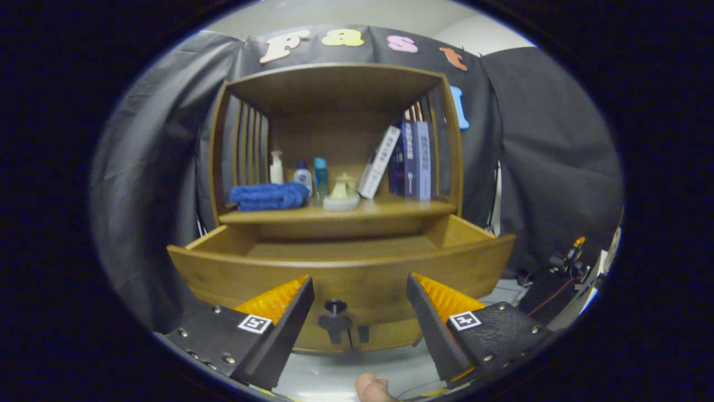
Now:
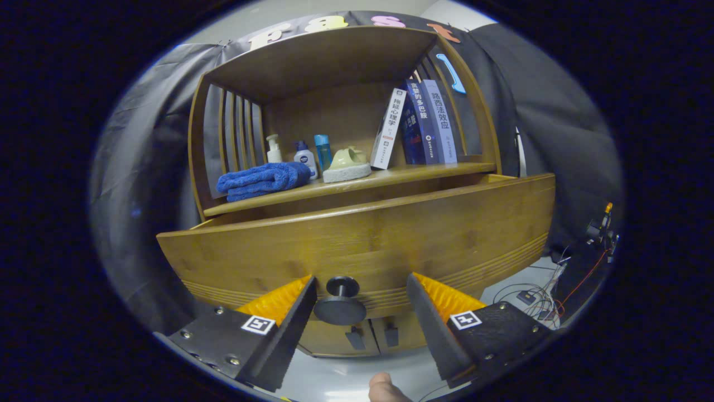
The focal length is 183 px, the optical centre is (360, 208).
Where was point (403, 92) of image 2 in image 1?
[396, 131]
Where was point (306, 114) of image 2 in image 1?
[309, 135]
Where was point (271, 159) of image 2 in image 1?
[273, 173]
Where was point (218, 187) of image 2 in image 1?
[232, 197]
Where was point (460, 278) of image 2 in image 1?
hidden
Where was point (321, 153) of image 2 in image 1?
[318, 176]
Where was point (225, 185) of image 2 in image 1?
[239, 197]
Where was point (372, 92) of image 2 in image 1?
[370, 122]
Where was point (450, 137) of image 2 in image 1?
[428, 177]
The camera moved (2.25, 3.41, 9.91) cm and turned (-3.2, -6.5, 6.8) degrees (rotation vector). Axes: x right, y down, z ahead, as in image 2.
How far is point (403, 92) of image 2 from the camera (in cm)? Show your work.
Match in image 1: (396, 131)
Lens distortion: too large to triangulate
Depth ~ 36.6 cm
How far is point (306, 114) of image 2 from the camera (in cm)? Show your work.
Match in image 1: (309, 135)
Lens distortion: too large to triangulate
Depth ~ 53.7 cm
